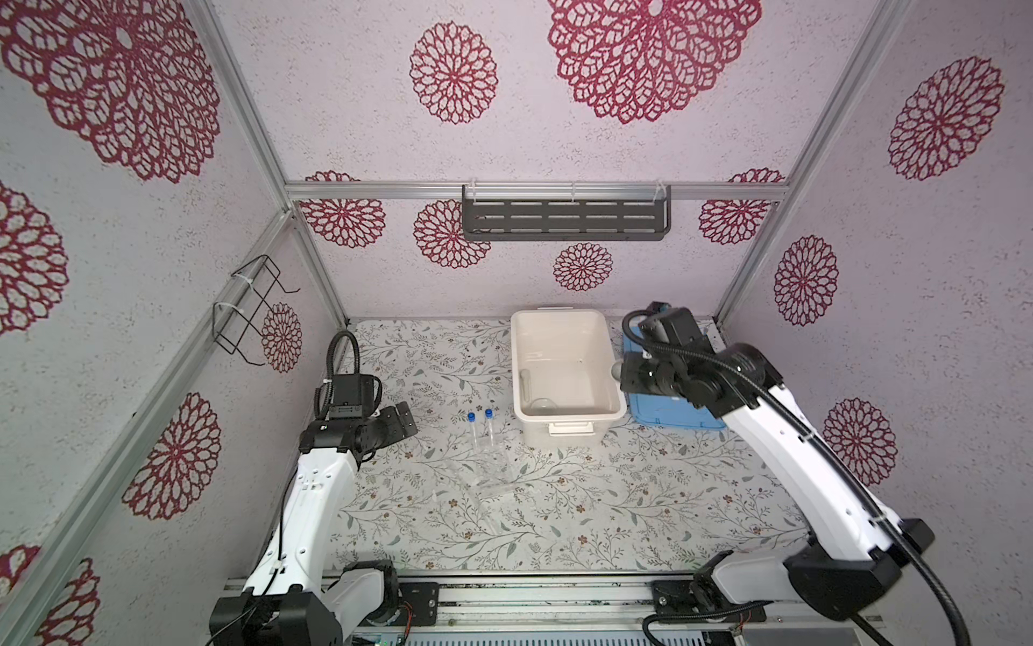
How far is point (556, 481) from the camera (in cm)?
91.5
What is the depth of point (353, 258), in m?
1.112
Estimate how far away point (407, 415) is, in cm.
75.5
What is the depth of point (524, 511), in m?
0.871
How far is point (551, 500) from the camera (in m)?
0.888
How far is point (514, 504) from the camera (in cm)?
88.0
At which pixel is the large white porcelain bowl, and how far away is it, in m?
(543, 405), 1.021 m
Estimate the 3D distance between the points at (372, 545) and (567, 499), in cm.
42.1
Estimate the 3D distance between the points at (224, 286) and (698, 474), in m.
1.080
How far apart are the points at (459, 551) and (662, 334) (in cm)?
60.8
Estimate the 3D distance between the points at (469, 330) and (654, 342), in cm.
76.2
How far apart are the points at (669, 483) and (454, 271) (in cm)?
78.6
